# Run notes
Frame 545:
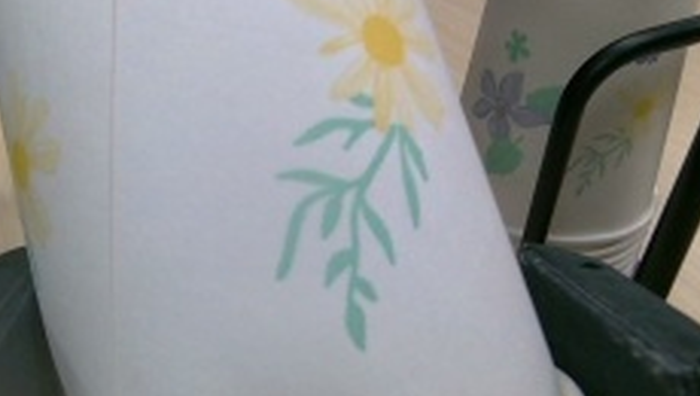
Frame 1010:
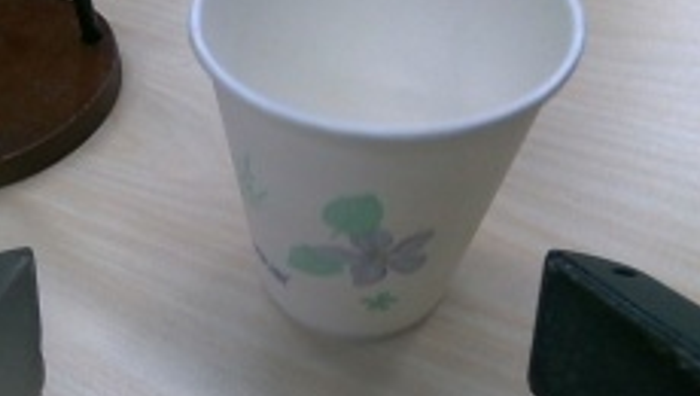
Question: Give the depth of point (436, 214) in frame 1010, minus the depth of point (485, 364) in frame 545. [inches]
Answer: 2.8

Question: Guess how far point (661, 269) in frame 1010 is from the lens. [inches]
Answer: 7.6

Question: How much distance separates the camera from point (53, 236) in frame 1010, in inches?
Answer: 7.4

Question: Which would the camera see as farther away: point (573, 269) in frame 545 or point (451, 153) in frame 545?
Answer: point (573, 269) in frame 545

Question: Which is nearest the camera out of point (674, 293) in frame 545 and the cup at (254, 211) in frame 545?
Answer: cup at (254, 211) in frame 545

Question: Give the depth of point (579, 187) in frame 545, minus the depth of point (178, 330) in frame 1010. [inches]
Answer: 1.7

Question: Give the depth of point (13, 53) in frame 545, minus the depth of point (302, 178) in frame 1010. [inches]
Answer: -2.4

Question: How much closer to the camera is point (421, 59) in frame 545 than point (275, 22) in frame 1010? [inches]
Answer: 3.5

